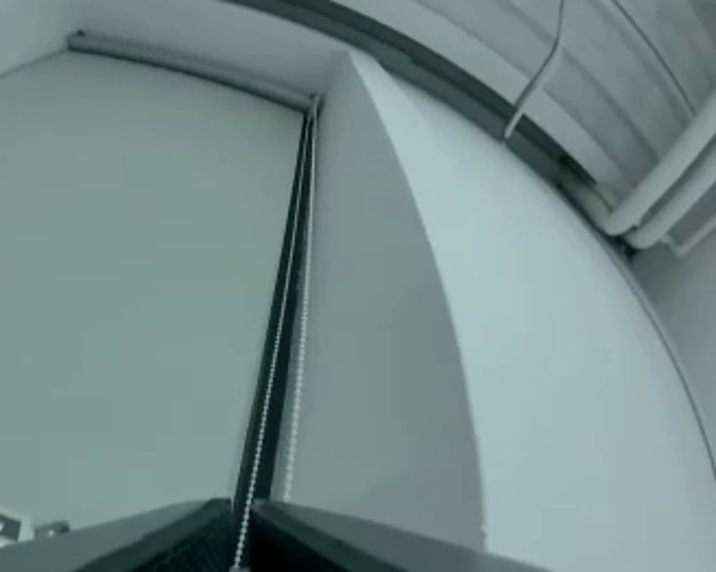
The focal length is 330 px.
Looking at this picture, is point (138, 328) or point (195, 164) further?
point (195, 164)

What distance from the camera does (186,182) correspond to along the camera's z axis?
1.511 ft

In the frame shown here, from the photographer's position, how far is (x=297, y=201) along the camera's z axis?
0.58 metres

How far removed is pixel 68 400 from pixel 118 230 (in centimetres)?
23.1

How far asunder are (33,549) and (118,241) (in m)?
0.39

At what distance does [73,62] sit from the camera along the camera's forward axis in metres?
0.56

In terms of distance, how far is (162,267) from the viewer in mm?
341

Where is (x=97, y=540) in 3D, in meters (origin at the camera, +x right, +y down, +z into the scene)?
(-0.053, 0.058, 0.044)

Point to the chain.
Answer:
(282, 298)

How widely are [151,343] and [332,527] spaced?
0.28 meters

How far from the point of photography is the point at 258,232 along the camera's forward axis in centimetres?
47.4

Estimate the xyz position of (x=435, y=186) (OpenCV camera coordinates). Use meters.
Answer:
(0.068, -0.083, 0.293)

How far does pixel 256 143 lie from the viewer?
0.66 m

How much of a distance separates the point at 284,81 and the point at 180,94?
325mm

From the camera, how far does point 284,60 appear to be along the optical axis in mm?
840

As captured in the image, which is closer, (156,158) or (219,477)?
(219,477)

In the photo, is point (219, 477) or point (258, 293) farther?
point (258, 293)

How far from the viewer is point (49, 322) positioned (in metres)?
0.22
